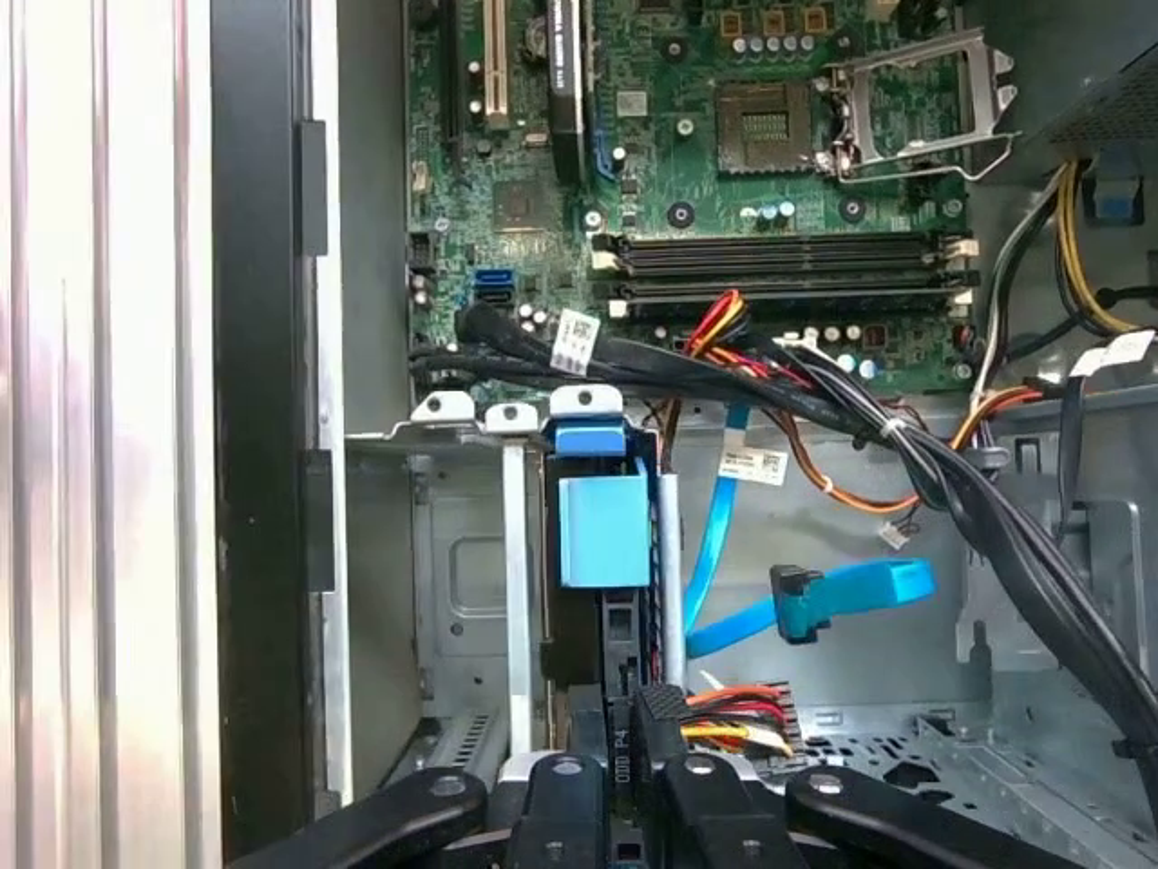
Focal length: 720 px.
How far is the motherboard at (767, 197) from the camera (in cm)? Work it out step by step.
Physical size ≈ 24.4 cm
Opposite edges: (409, 197), (965, 197)
Size in the image = 965 - 409 = 556 px
Distance = focal length × physical size / size in the image = 720 × 24.4 / 556 = 31.6 cm
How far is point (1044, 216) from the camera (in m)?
0.300
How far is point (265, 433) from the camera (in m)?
0.156
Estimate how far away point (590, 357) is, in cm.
24.1
